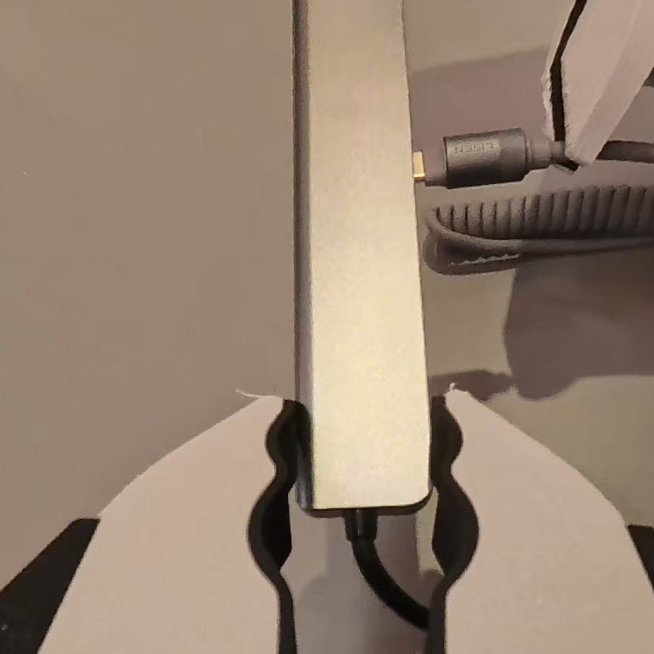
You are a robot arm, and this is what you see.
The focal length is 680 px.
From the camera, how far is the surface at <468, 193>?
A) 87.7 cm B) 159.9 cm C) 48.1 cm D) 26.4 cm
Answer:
D
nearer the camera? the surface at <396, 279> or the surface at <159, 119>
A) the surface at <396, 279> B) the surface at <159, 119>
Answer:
A
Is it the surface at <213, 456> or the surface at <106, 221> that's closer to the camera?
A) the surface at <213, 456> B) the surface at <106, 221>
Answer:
A
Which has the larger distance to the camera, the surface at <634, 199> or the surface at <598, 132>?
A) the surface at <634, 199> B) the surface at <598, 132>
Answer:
A
